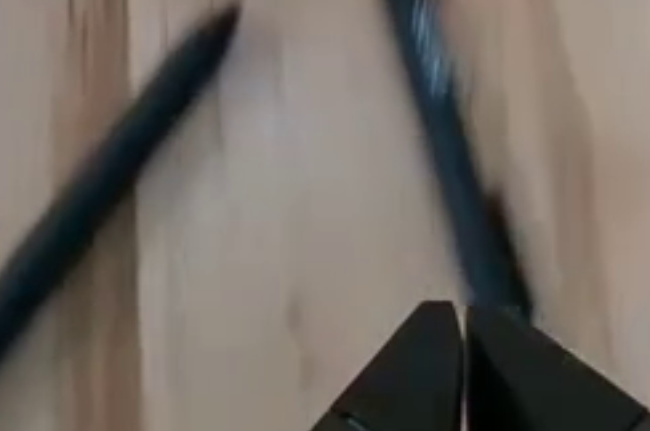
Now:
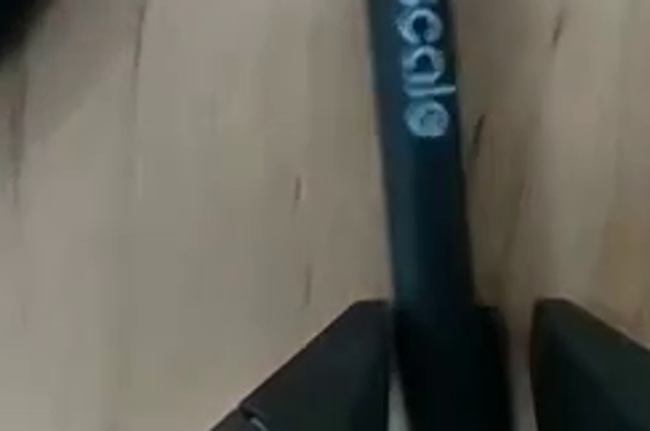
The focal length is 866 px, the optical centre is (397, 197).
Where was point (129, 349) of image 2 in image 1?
[303, 246]
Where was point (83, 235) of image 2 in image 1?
[266, 182]
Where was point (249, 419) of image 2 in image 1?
on the gripper
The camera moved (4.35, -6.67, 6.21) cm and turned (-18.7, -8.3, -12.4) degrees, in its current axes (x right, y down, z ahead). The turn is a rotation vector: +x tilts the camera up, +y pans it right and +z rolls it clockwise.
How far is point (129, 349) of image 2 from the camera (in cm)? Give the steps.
Match in image 1: (303, 246)
Lens distortion: small
With the camera's turn undone = (303, 246) rotated by (18.7, 8.3, 12.4) degrees = (451, -49)
Shift in y = -49 - 349 = -398 px
Pixels from centre = -49 - 197 = -246 px
Depth = (focal length · move down - pixels from centre · move ahead) / shift = (866 · (-6.67) - (-246) · 6.21) / (-398) = (-5776.22 - (-1527.66)) / (-398) = -4248.56 / (-398) = 10.7 cm
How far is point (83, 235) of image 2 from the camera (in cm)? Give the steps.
Match in image 1: (266, 182)
Lens distortion: small
With the camera's turn undone = (266, 182) rotated by (18.7, 8.3, 12.4) degrees = (427, -126)
Shift in y = -126 - 235 = -361 px
Pixels from centre = -126 - 197 = -323 px
Depth = (focal length · move down - pixels from centre · move ahead) / shift = (866 · (-6.67) - (-323) · 6.21) / (-361) = (-5776.22 - (-2005.83)) / (-361) = -3770.39 / (-361) = 10.4 cm
